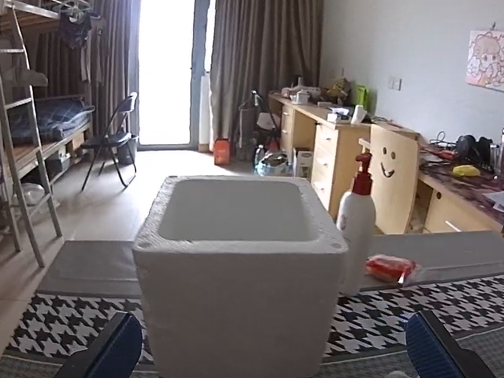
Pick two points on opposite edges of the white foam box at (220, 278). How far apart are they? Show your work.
Physical size ≈ 16.7 cm
Endpoints: (137, 280), (342, 276)
Size in the image = √((342 - 137)² + (280 - 276)²) = 205 px
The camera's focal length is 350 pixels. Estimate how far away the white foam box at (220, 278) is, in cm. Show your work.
Distance = focal length × physical size / size in the image = 350 × 16.7 / 205 = 28.5 cm
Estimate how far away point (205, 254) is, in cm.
25.5
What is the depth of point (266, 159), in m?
2.706
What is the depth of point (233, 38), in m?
3.342
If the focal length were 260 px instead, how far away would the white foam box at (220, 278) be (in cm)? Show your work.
Distance = focal length × physical size / size in the image = 260 × 16.7 / 205 = 21.2 cm
